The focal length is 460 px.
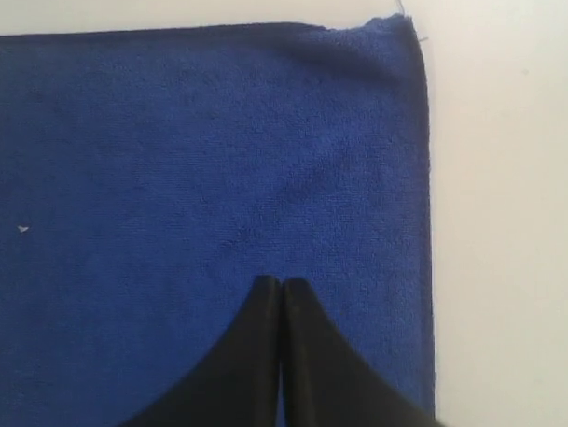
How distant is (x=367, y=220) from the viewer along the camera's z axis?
226 mm

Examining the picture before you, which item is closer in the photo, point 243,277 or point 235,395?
point 235,395

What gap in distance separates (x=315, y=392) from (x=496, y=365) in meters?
0.19

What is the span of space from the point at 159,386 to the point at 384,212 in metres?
0.14

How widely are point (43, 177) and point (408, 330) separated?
7.55 inches

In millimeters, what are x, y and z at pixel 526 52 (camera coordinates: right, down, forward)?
(120, -80, 228)

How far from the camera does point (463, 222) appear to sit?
8.87 inches

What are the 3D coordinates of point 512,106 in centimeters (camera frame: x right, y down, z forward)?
(11.2, -5.2, 22.7)

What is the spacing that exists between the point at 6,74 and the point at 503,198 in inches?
9.93

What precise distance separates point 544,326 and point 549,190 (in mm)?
65

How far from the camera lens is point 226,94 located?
229 millimetres

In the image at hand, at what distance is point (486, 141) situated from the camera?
0.743 ft

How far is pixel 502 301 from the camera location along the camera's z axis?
8.81 inches

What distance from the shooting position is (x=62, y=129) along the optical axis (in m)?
0.23

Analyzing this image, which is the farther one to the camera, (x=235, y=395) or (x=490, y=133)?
(x=490, y=133)

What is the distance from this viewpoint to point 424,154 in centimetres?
22.6

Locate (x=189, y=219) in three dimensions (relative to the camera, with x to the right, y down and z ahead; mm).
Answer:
(-47, 3, 227)

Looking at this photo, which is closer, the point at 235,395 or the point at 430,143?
the point at 235,395

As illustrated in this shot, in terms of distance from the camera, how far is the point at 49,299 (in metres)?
0.23

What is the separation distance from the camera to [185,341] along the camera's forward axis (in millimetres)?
226

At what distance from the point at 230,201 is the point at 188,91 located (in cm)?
6.0
